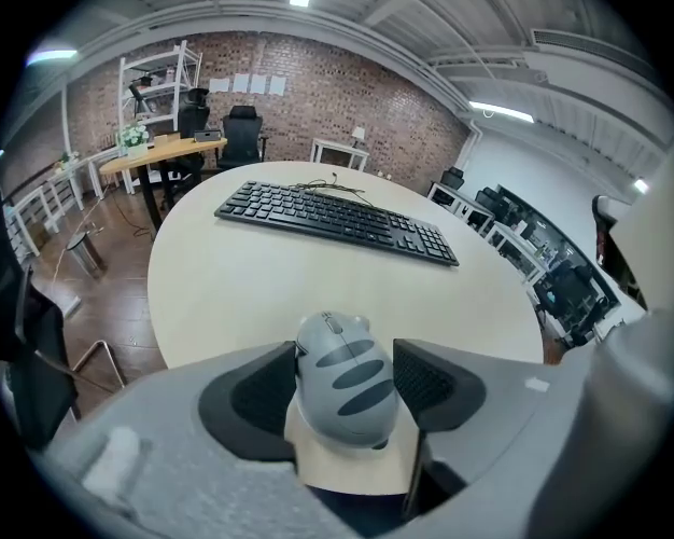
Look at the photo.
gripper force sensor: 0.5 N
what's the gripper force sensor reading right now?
the gripper force sensor reads 0.5 N.
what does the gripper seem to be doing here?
grasping a computer mouse
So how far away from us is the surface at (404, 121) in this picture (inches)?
It's 88.2 inches away.
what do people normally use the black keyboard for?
it's used for typing text and commands into a computer.
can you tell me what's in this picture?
a gripper is around a grey striped computer mouse at a pale round table with a black keyboard on it, in an office with a brick wall, desks and chairs.
